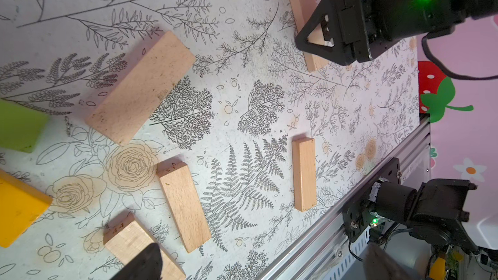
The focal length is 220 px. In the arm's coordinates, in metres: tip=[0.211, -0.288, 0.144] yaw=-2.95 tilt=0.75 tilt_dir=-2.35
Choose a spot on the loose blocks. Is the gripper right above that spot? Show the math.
Loose blocks: at (184, 206)
Where the gripper would land: (182, 182)
Error right in the image ≈ 0.001 m
Error up in the image ≈ -0.021 m
Image right, in the arm's axes = (cos(yaw), sin(yaw)) = (cos(-2.95), sin(-2.95)) = (-0.982, -0.190)
Image up, in the arm's axes = (-sin(yaw), cos(yaw)) = (0.190, -0.982)
Move = error right × image right + error up × image up = 0.001 × (-0.982, -0.190) + (-0.021) × (0.190, -0.982) = (-0.005, 0.020) m
Goal = tip + move = (0.211, -0.288) + (-0.005, 0.020) = (0.206, -0.268) m
Distance to move = √((-0.005)² + 0.020²) = 0.021 m
Lined up (within 0.02 m)? 0.021 ≥ 0.02, so no
